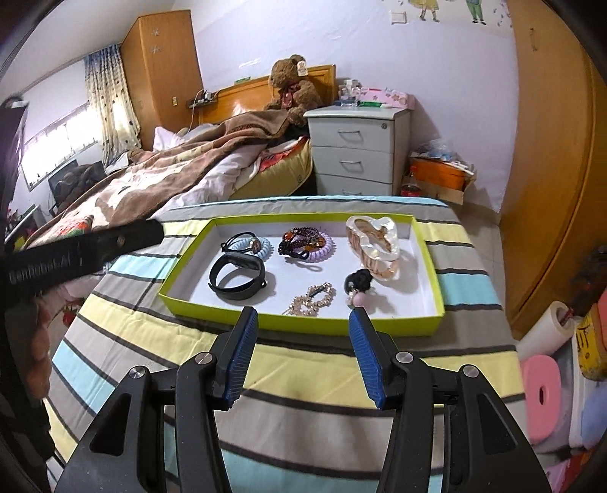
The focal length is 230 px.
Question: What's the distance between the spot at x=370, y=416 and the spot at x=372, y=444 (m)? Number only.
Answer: 0.023

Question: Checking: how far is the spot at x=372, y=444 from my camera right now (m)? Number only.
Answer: 0.119

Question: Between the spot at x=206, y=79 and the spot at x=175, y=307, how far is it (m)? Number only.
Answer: 2.370

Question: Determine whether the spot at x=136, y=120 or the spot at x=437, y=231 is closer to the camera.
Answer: spot at x=437, y=231

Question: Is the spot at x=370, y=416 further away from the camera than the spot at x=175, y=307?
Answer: no

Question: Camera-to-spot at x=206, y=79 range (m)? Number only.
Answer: 1.629

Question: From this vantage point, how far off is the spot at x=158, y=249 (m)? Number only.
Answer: 0.340

